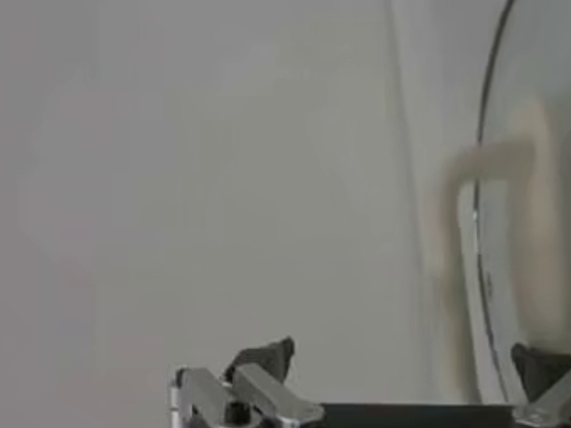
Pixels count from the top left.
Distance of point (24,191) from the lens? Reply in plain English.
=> Its depth is about 57.6 cm.
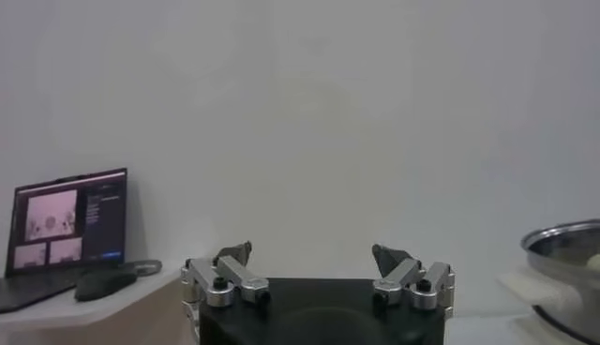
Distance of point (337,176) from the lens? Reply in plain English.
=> Its depth is about 71.3 cm.
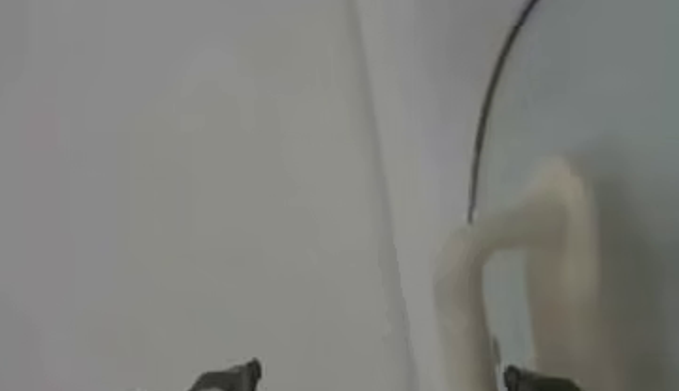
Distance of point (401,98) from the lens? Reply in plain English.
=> Its depth is about 45.5 cm.
